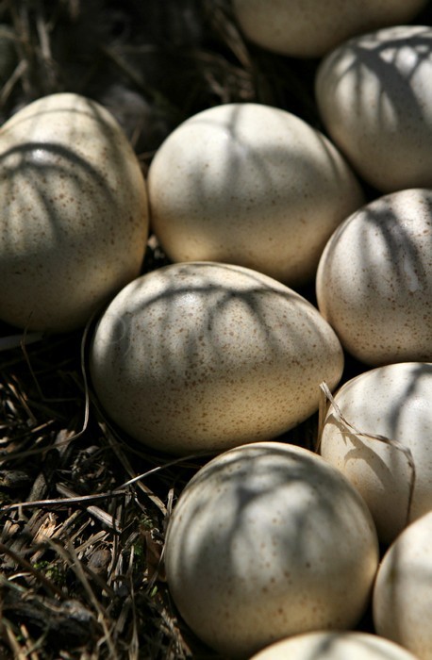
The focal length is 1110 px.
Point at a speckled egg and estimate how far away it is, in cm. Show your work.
Pixel: (210, 358)
Edges: (90, 360), (342, 354)
Apparent size = sqrt((342 - 90)^2 + (360 - 354)^2) = 252 px
Physical size ≈ 6.1 cm
Distance = focal length * physical size / apparent size = 1110 * 6.1 / 252 = 26.9 cm
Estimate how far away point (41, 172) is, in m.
0.28
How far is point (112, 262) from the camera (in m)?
0.29
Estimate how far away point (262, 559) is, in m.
0.23
